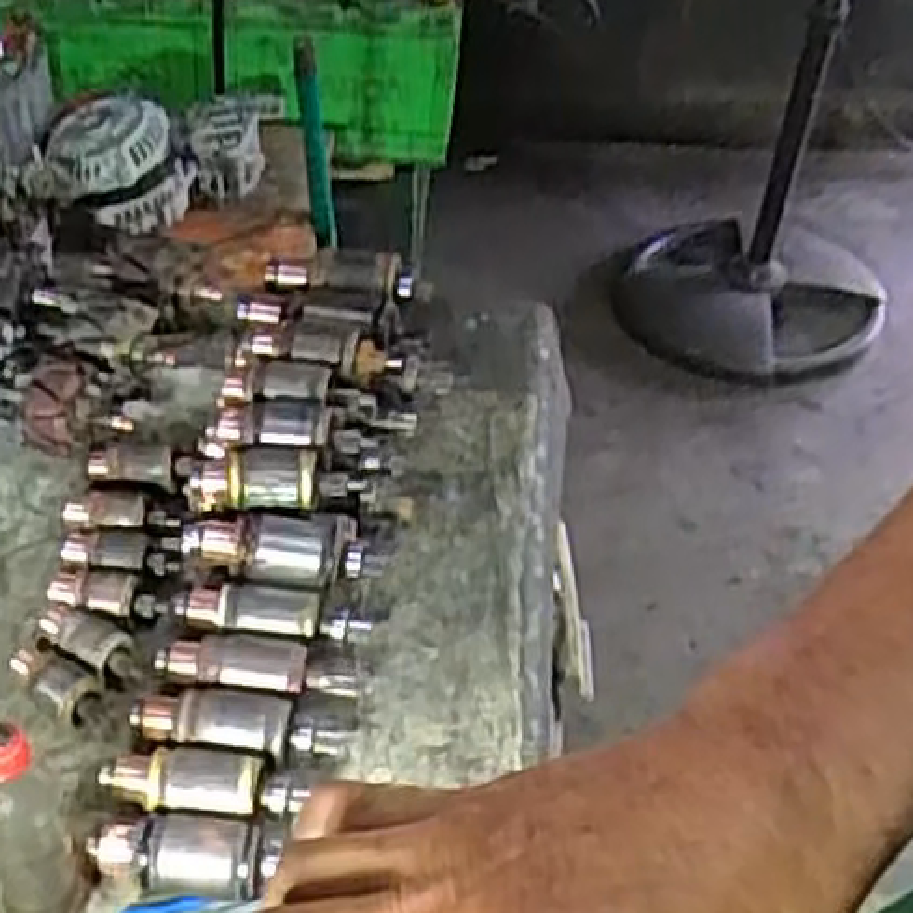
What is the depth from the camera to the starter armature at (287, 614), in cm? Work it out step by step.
Edges: (171, 601), (376, 621)
True size parallel to the image plane ≈ 16.0 cm
Apparent size = √((376 − 171)² + (621 − 601)²) = 206 px
Focal length ≈ 1340 px
Distance = focal length × true size / apparent size = 1340 × 16.0 / 206 = 104.1 cm
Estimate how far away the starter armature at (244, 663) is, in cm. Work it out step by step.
Edges: (153, 655), (363, 676)
True size parallel to the image plane ≈ 15.9 cm
Apparent size = √((363 − 153)² + (676 − 655)²) = 211 px
Distance = focal length × true size / apparent size = 1340 × 15.9 / 211 = 101.0 cm
